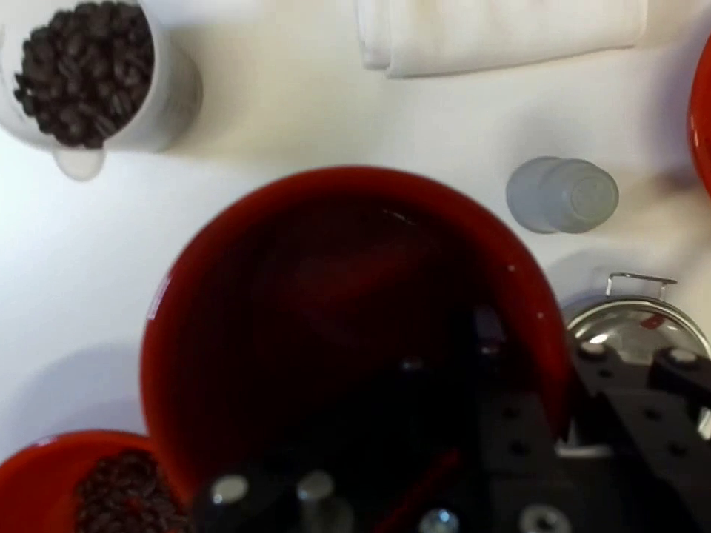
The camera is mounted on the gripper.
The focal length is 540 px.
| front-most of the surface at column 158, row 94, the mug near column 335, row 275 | The mug near column 335, row 275. |
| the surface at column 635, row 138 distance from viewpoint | 13 inches. |
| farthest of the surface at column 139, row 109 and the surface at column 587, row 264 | The surface at column 587, row 264. |
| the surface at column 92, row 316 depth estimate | 14 inches. |
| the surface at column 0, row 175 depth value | 13 inches. |
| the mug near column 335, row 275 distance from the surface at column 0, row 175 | 10 inches. |
